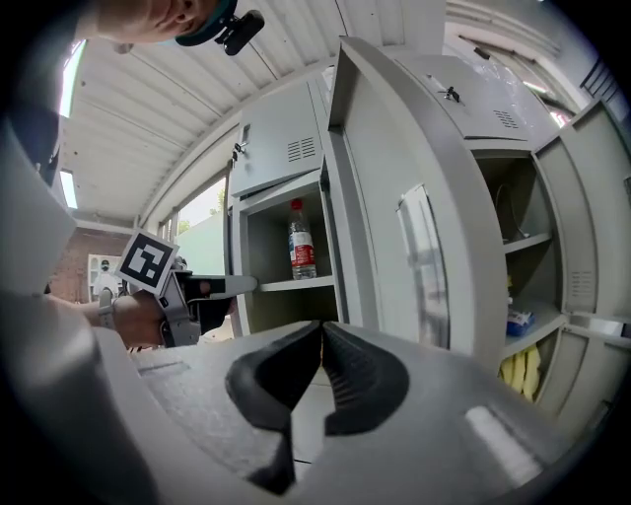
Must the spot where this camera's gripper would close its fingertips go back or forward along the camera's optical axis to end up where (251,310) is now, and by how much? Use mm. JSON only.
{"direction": "forward", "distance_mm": 258}

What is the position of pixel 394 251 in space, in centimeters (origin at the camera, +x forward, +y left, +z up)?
(9.6, -5.3, -0.1)

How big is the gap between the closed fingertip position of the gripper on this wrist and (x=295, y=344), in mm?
33

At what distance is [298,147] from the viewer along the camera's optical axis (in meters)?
0.328

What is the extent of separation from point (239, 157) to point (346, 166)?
38.2 centimetres

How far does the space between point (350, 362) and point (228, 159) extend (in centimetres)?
212.8

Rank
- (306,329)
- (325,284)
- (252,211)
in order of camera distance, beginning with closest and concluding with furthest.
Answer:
(306,329)
(325,284)
(252,211)

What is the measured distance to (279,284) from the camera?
376 mm

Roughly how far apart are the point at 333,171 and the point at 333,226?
128 millimetres

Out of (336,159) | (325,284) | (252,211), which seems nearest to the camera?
(336,159)

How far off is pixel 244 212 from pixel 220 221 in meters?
1.480

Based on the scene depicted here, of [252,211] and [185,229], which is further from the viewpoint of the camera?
[185,229]

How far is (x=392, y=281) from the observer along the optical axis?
10.3 cm

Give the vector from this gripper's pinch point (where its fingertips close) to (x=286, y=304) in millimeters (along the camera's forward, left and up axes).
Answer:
(445, 112, -158)

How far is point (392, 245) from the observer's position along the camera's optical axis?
9.7 centimetres

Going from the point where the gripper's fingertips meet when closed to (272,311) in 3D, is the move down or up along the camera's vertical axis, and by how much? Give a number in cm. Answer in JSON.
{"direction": "down", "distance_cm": 14.6}

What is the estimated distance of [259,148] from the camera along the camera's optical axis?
354 millimetres

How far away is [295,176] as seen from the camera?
12.94 inches

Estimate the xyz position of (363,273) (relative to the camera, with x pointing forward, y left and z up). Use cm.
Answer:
(13.9, -4.4, -2.3)

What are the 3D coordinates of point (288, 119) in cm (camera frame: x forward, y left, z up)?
(34.6, 8.3, 37.6)

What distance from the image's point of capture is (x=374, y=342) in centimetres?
7.0

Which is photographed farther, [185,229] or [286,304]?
[185,229]

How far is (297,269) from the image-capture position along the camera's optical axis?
387mm

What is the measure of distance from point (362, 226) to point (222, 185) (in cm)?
207.8

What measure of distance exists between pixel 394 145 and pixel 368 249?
9.3 centimetres

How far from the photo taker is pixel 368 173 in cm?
11.8

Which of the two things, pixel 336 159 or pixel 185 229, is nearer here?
pixel 336 159
